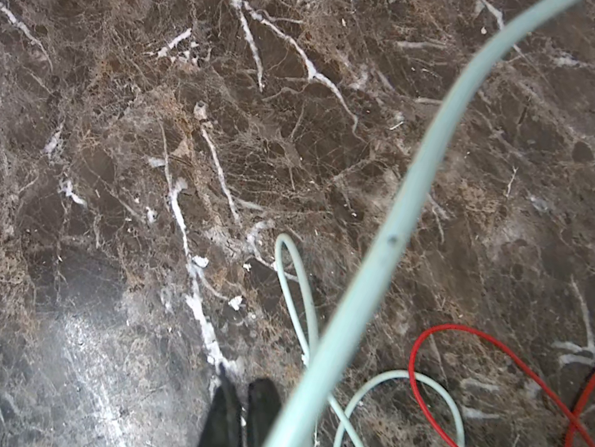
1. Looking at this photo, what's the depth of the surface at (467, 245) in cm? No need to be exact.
34
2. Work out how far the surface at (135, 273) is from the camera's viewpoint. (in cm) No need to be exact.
32
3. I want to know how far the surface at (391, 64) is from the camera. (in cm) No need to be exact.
36
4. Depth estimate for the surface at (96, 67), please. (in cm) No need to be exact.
35
